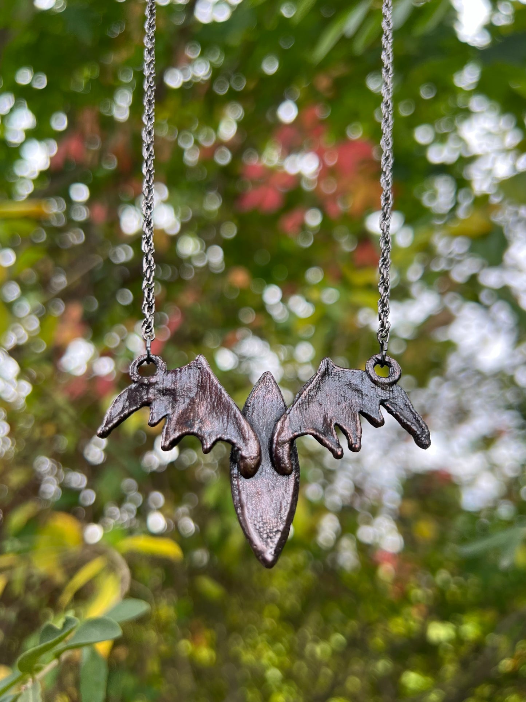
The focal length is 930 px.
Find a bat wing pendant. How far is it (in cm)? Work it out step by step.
Pixel: (267, 483)
Opposite edges: (265, 373), (267, 567)
Apparent size = √((267 - 265)² + (567 - 373)²) = 194 px
Real size ≈ 3.4 cm
Distance = focal length × real size / apparent size = 930 × 3.4 / 194 = 16.3 cm
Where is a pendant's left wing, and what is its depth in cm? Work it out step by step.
Pixel: (188, 410)
Opposite edges: (127, 387), (258, 441)
Apparent size = √((258 - 127)² + (441 - 387)²) = 142 px
Real size ≈ 2.5 cm
Distance = focal length × real size / apparent size = 930 × 2.5 / 142 = 16.4 cm
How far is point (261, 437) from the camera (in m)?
0.169
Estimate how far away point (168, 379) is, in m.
0.170
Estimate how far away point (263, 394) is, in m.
0.173
